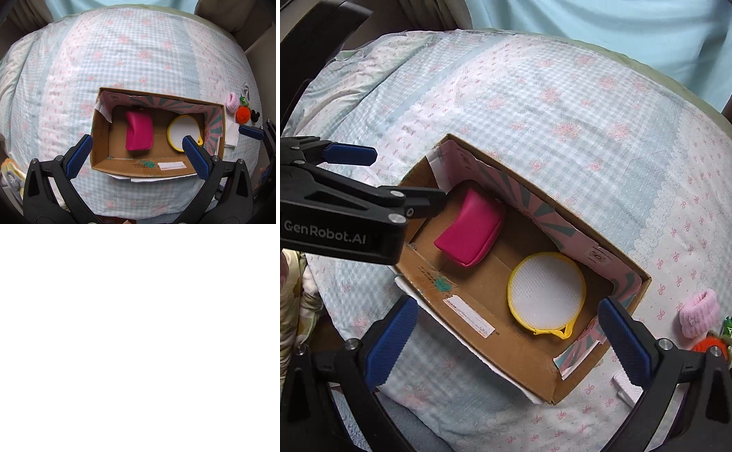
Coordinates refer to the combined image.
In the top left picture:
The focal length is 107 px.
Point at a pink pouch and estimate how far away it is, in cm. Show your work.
Position in the image: (139, 129)
Edges: (126, 129), (152, 129)
Apparent size = 152 - 126 = 26 px
Physical size ~ 6.5 cm
Distance from the camera = focal length * physical size / apparent size = 107 * 6.5 / 26 = 26.8 cm
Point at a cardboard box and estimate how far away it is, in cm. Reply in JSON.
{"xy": [143, 170], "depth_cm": 19.6}
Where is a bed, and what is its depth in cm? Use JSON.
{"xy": [121, 51], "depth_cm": 34.5}
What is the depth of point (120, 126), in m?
0.288
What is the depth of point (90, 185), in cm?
24.8
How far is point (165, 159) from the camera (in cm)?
25.3
